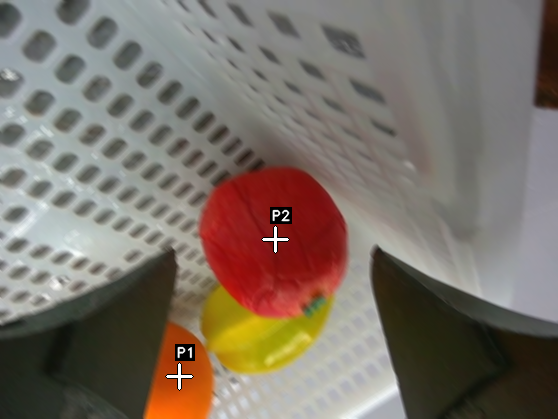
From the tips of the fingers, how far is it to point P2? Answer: roughly 2.0 cm
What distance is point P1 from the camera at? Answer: roughly 17.7 cm
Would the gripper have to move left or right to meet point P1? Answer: left
